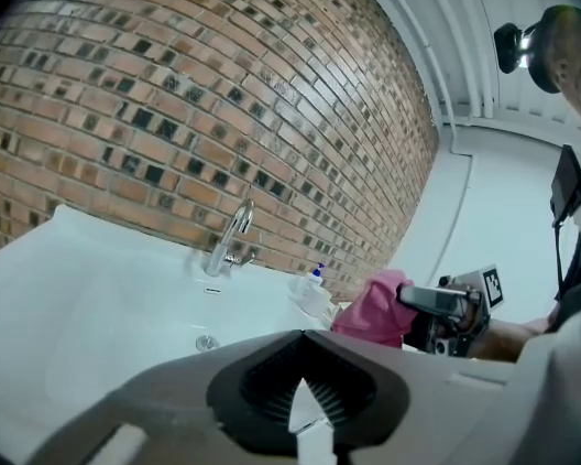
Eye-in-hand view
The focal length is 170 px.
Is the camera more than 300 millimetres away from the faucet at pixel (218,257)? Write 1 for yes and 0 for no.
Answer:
1
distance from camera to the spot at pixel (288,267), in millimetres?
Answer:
730 millimetres.
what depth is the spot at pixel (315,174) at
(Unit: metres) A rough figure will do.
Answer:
0.64 metres.
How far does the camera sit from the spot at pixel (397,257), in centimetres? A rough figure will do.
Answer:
126 centimetres.
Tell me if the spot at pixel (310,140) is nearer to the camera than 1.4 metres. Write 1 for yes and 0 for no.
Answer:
1
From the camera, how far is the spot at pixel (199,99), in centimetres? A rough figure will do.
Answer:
37 centimetres.
